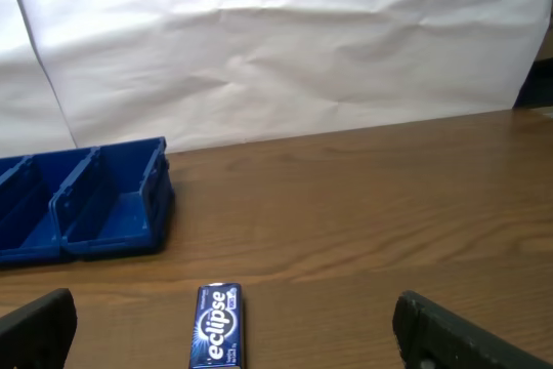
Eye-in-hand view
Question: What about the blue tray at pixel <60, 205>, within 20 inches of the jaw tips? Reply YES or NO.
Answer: YES

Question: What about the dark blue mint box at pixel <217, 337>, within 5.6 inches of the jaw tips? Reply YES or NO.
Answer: NO

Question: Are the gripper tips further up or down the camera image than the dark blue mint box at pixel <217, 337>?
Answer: up

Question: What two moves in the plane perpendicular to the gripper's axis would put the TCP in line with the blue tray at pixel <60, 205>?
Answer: left by 7.6 inches, down by 4.4 inches

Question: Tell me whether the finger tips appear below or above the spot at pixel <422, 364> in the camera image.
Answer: above

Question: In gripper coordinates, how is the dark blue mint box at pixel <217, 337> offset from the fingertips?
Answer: left by 0.7 inches, down by 5.9 inches, forward by 3.9 inches

